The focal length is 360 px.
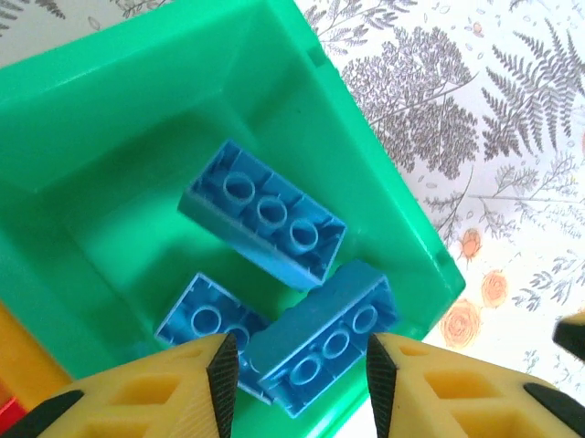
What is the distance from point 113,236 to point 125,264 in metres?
0.014

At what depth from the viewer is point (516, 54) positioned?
0.915 ft

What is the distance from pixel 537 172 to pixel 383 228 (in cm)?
20.8

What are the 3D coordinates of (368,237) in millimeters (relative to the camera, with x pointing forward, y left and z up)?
(161, -33, -8)

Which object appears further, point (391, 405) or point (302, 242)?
point (302, 242)

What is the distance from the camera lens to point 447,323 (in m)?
0.237

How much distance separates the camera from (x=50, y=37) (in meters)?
0.161

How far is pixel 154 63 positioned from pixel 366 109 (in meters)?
0.143

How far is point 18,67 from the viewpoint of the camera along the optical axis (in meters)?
0.090

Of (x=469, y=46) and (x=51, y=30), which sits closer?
(x=51, y=30)

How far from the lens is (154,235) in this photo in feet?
0.557

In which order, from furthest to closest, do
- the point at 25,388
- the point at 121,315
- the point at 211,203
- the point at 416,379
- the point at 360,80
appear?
the point at 360,80, the point at 121,315, the point at 211,203, the point at 25,388, the point at 416,379

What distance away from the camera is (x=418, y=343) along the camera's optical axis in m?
0.081

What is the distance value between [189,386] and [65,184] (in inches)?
5.18

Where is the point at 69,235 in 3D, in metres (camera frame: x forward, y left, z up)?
(0.156, 0.100, -0.007)

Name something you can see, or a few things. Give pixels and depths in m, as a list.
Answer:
- green rectangular plastic bin (110, 119): 0.135 m

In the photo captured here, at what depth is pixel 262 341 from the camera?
135 millimetres

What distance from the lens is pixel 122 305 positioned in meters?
0.161
